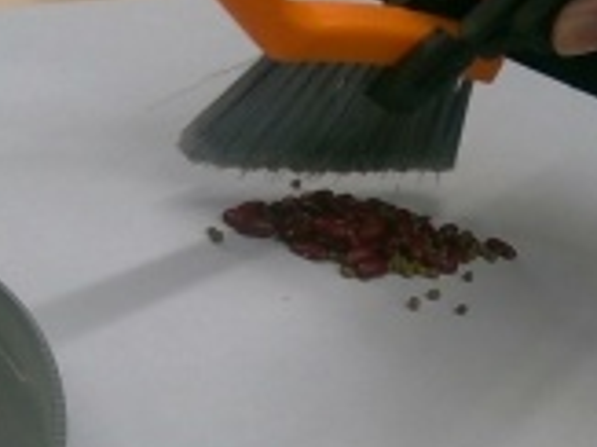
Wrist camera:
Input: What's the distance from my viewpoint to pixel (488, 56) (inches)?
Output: 13 in
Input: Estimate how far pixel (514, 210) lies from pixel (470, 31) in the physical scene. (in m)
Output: 0.14 m
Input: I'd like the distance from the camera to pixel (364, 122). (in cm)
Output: 35 cm
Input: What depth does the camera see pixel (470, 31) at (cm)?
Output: 31 cm
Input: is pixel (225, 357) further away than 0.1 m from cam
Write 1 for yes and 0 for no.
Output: 1
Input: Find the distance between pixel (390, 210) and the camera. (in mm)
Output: 382 mm
